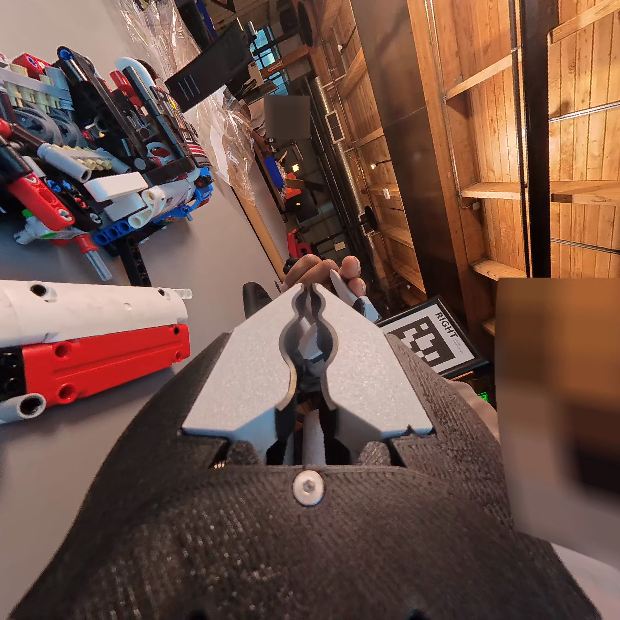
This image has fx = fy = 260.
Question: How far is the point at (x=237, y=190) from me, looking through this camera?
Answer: approximately 1.8 feet

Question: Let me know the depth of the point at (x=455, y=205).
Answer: approximately 12.8 feet

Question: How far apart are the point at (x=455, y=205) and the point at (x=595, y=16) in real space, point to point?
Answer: approximately 7.4 feet

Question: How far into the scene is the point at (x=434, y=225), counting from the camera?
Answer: approximately 13.2 feet

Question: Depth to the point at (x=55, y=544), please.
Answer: approximately 0.3 feet

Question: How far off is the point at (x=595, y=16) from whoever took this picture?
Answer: approximately 5.6 feet

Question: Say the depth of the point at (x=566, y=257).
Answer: approximately 9.7 feet

